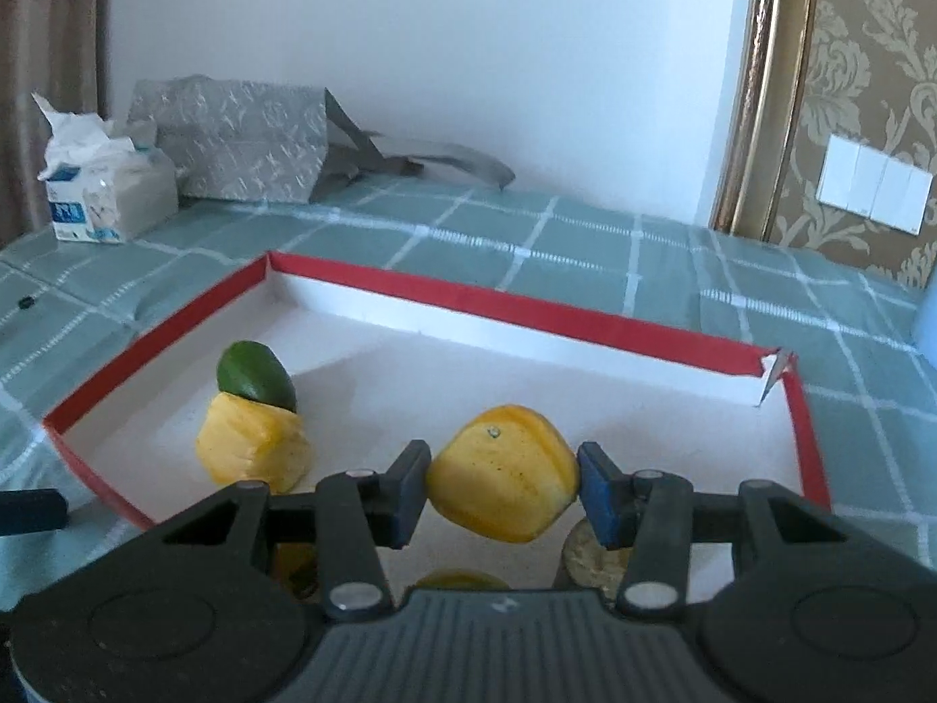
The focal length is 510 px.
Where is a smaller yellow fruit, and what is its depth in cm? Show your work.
Location: (505, 475)
Edges: (460, 524), (553, 426)
Size in the image = √((553 − 460)² + (524 − 426)²) = 135 px
Physical size ≈ 3.7 cm
Distance = focal length × physical size / size in the image = 510 × 3.7 / 135 = 14.0 cm
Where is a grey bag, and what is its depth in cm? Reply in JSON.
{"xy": [239, 140], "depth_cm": 44.7}
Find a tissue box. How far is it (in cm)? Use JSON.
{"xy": [115, 198], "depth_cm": 35.1}
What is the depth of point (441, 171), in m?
0.627
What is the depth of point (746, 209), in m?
0.565
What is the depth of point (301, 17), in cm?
66.2
